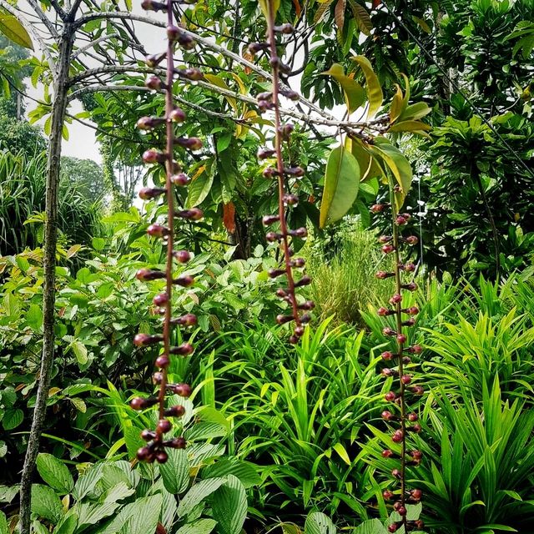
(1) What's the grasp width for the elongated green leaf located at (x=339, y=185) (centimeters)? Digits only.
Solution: 5.3
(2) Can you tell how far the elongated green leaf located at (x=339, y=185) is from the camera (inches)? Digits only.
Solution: 37.7
